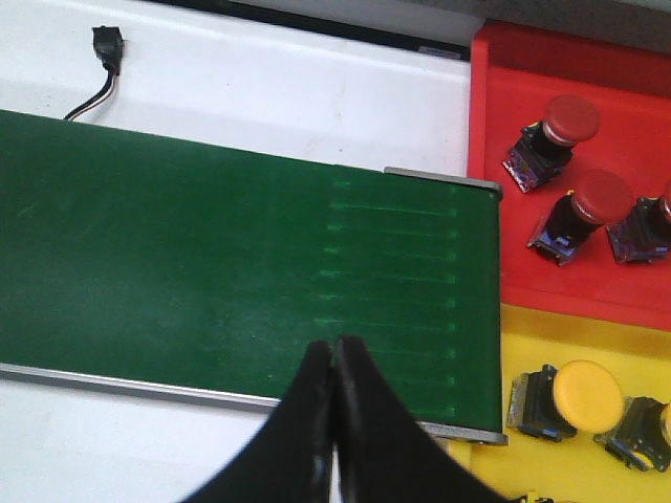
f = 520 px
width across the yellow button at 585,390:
37 mm
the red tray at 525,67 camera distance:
464 mm
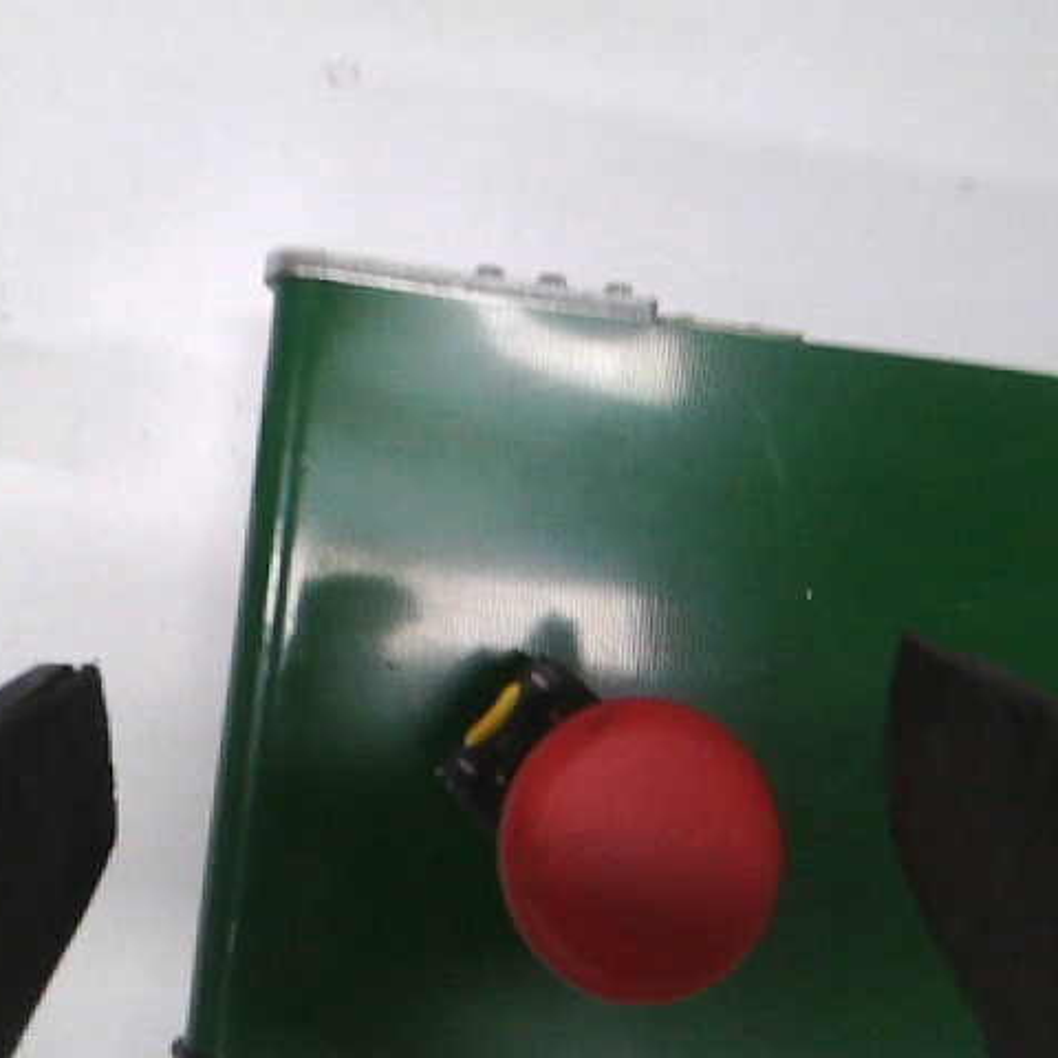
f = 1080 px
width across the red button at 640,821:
39 mm
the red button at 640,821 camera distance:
144 mm
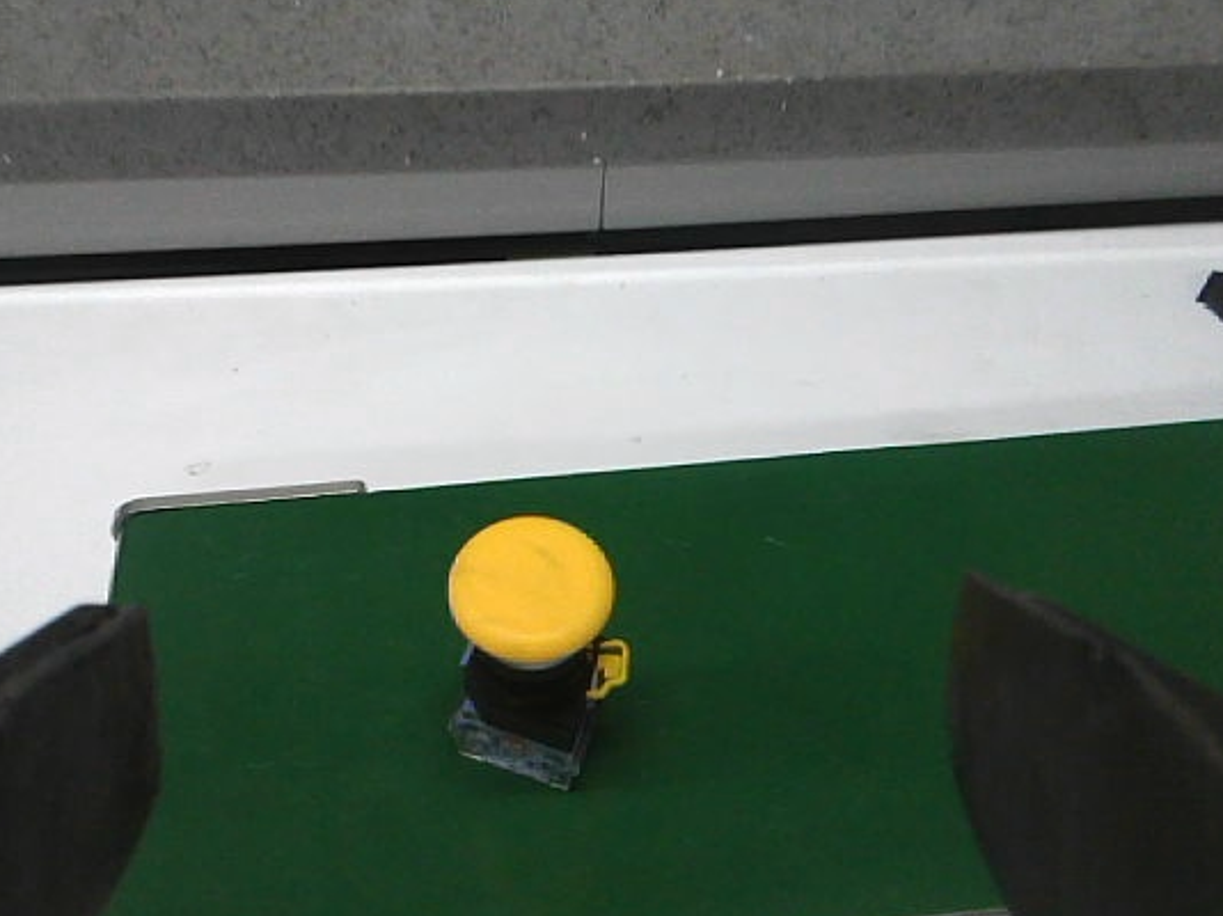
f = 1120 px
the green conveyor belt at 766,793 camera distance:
298 mm
